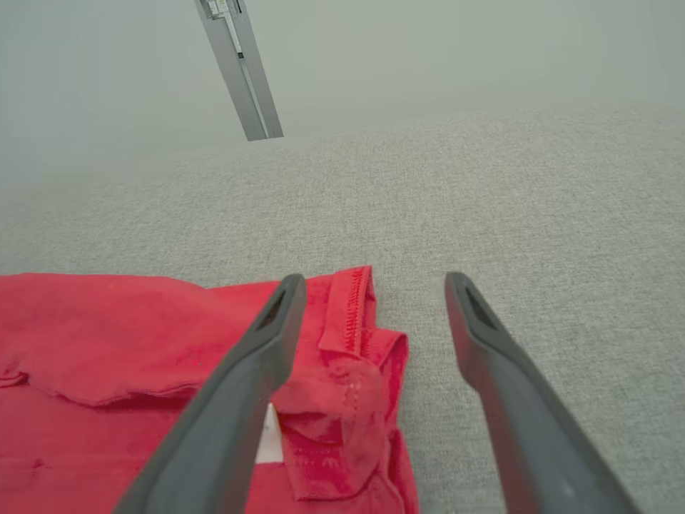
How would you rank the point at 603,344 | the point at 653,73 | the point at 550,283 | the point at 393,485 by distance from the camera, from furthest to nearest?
the point at 653,73
the point at 550,283
the point at 603,344
the point at 393,485

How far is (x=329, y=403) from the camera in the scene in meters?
0.13

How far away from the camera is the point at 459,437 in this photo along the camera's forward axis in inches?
5.71

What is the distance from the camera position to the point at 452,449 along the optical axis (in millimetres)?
143

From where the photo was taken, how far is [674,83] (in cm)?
60.8

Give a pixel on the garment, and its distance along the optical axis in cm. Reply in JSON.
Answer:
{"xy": [83, 343], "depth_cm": 19.3}

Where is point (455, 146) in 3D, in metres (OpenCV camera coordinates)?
(0.105, -0.103, 0.320)

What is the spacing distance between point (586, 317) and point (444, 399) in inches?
3.41

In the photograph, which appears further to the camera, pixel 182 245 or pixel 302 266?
pixel 182 245

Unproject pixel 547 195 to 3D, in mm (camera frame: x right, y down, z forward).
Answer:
(148, -45, 244)

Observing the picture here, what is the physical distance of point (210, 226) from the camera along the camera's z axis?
27.9 centimetres

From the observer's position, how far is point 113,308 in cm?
19.5

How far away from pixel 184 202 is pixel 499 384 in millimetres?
308

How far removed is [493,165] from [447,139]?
0.223ft

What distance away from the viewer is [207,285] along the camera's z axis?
0.23 metres

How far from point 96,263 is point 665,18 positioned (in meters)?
0.89

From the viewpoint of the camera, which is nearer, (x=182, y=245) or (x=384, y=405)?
(x=384, y=405)

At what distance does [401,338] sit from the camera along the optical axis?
16.2 centimetres
